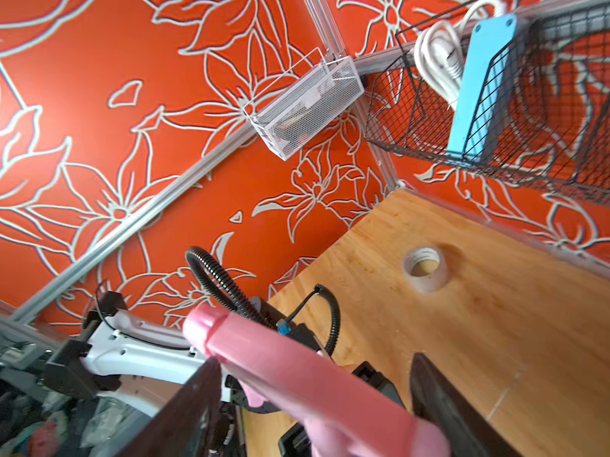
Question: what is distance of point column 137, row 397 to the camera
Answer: around 44.6 cm

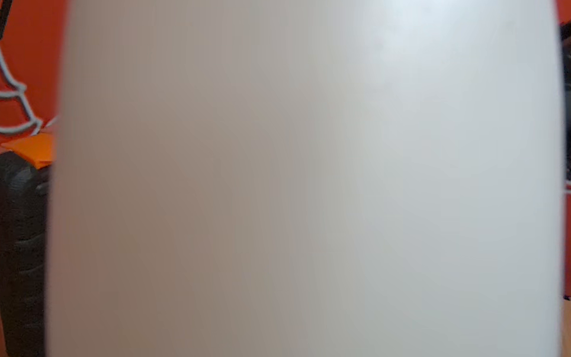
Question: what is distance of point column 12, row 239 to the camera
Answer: around 31.5 cm

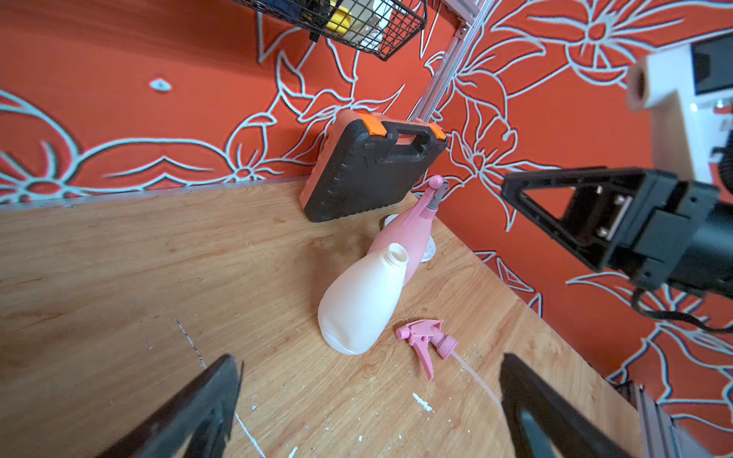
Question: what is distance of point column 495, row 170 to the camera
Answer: around 64.6 cm

